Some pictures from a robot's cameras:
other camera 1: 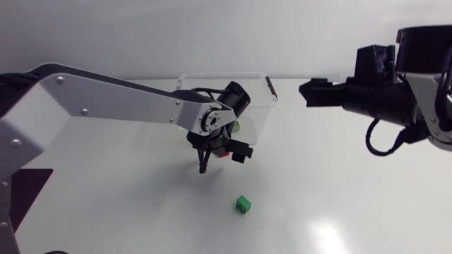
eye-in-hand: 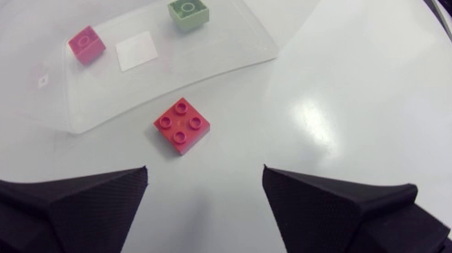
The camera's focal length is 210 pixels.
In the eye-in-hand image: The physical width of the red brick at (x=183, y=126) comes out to 0.032 m.
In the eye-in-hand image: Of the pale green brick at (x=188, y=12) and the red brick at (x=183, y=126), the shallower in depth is the red brick.
